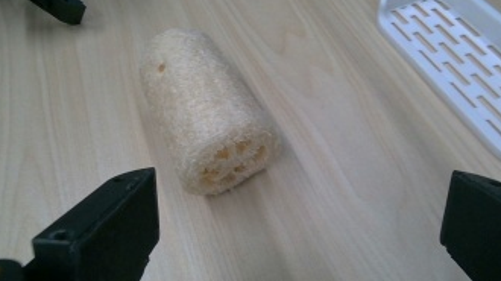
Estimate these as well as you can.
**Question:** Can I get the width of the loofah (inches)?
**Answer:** Around 1.9 inches, I'd say.

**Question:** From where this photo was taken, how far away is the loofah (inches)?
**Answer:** About 5.5 inches from the camera.

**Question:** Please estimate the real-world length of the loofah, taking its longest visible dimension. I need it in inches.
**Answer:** I'd say 3.4 inches.

